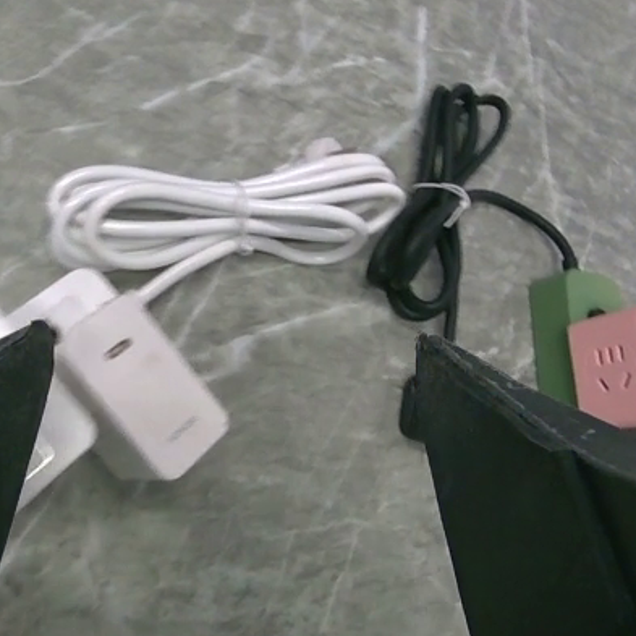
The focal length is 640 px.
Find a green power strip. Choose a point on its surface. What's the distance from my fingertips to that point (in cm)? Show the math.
Where the fingertips would meet: at (231, 345), depth ≈ 14.9 cm
Green power strip: at (562, 298), depth ≈ 37.2 cm
Ahead = object depth - fingertip depth = 37.2 - 14.9 = 22.3 cm
Right of the fingertips ≈ 18.6 cm
Down from the fingertips ≈ -0.1 cm
Distance = sqrt(ahead^2 + right^2 + down^2) = sqrt(22.3^2 + 18.6^2 + (-0.1)^2) = 29.0 cm
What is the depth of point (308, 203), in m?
0.29
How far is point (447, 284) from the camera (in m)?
0.34
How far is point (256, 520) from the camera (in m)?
0.28
